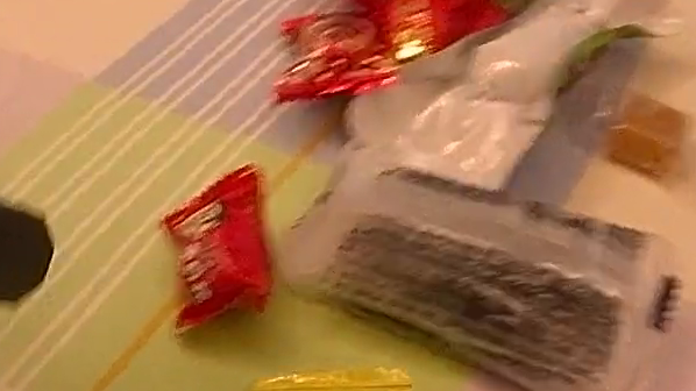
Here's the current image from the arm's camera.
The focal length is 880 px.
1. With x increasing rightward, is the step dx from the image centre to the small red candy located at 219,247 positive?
No
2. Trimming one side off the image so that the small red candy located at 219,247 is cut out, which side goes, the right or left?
Left
